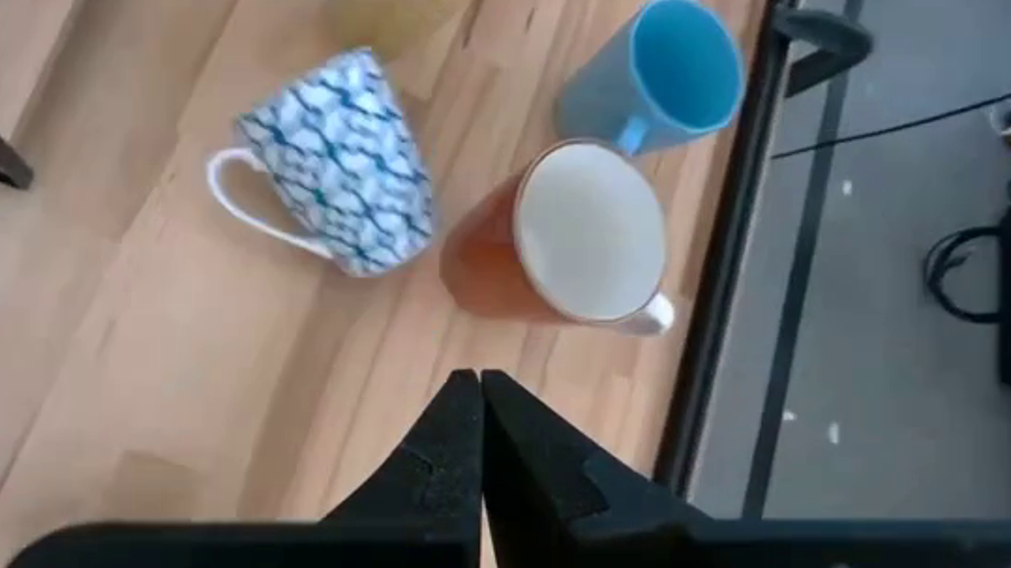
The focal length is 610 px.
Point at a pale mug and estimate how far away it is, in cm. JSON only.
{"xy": [554, 250], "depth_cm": 30.1}
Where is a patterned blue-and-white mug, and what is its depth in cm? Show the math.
Pixel: (332, 150)
Opposite edges: (278, 94), (369, 275)
Size in pixels = sqrt((369 - 278)**2 + (275 - 94)**2) = 203 px
Real size ~ 10.3 cm
Distance from the camera = focal length * real size / size in pixels = 610 * 10.3 / 203 = 31.0 cm
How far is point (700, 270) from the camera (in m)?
0.484
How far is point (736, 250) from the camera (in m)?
0.477
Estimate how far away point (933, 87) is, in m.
2.014
